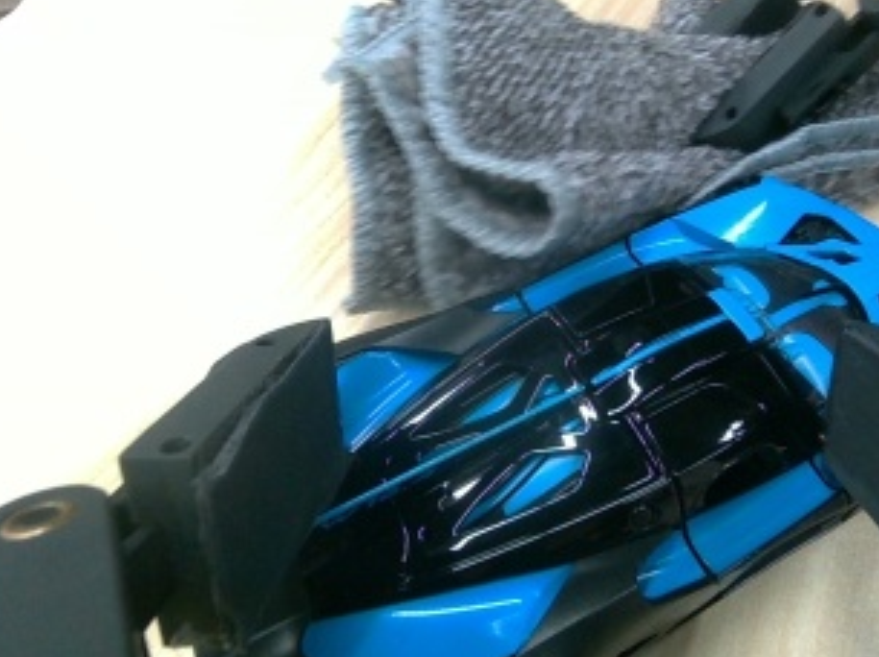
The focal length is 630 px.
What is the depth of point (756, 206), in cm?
13.3
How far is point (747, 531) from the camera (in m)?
0.10
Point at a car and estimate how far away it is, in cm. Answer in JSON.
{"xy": [583, 422], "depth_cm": 9.6}
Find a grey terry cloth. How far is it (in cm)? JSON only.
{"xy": [523, 108], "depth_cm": 12.5}
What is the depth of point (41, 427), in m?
0.13
